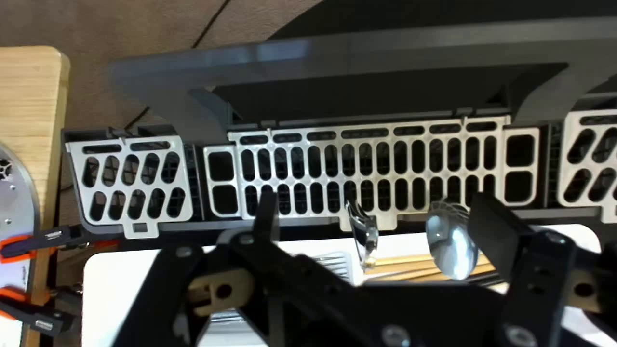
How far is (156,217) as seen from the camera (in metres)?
0.275

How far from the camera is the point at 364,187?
25.6 cm

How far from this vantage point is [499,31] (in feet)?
0.425

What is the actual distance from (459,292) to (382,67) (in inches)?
3.88

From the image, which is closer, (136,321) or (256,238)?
(136,321)

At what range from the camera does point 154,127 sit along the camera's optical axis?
26.2 cm

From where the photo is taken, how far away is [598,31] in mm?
130

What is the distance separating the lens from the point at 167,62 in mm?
176

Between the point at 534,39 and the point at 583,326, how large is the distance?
1.055 ft

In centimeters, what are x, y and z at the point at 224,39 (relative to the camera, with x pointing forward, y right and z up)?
(128.3, -31.2, 49.0)

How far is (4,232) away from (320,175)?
1.312 feet

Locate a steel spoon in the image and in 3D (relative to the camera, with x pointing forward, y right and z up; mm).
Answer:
[451,243], at (207, 82, -41)

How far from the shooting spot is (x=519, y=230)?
4.95 inches

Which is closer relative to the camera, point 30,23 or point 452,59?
point 452,59

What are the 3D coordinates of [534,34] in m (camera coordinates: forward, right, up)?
(0.129, 0.082, 0.051)

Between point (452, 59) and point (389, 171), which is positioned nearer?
point (452, 59)

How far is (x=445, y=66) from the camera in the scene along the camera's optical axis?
0.482 feet

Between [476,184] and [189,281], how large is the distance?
21.5 cm
